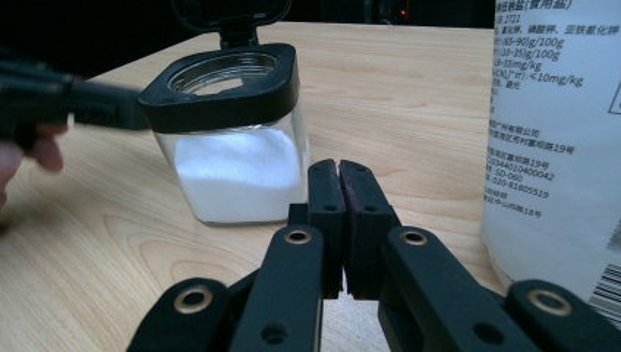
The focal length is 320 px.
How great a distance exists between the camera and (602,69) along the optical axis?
3.29 inches

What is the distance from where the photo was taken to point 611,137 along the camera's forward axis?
0.085 m

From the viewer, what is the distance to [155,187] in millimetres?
230

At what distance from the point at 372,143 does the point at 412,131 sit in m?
0.034

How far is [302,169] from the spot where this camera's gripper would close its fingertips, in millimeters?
65

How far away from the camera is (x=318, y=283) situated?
0.058 m

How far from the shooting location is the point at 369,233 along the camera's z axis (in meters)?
0.077

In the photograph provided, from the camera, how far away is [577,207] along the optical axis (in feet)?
0.307

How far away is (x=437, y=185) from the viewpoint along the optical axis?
19.6 cm

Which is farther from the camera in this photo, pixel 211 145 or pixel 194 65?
pixel 194 65

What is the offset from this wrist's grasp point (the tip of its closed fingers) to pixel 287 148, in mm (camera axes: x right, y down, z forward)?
(-20, -20, 47)

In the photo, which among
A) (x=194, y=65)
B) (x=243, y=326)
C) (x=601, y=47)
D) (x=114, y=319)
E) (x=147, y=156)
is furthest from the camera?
(x=147, y=156)

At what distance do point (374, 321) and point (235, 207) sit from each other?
92 millimetres

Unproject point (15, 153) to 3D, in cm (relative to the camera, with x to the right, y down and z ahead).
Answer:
(-15.6, -1.2, 16.8)

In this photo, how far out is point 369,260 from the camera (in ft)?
0.258

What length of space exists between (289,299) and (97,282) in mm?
162

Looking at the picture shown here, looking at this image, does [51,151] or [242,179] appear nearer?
[242,179]

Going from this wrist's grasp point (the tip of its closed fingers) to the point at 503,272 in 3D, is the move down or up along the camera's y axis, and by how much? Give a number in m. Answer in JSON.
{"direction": "down", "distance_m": 0.031}

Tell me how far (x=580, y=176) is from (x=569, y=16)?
44 millimetres

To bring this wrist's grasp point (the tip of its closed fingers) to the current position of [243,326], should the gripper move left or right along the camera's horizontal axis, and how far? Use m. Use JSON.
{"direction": "left", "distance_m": 0.019}

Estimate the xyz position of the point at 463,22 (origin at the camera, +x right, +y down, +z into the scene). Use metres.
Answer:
(0.667, -0.664, 1.373)

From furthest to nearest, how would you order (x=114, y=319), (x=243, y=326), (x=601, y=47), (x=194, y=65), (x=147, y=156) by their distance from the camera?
(x=147, y=156) → (x=194, y=65) → (x=114, y=319) → (x=601, y=47) → (x=243, y=326)

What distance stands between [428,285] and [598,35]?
0.082 meters

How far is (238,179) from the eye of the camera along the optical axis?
16.5cm

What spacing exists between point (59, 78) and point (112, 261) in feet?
0.355

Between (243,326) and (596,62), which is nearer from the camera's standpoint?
(243,326)

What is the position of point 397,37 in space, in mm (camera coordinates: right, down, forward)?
(120, -189, 433)
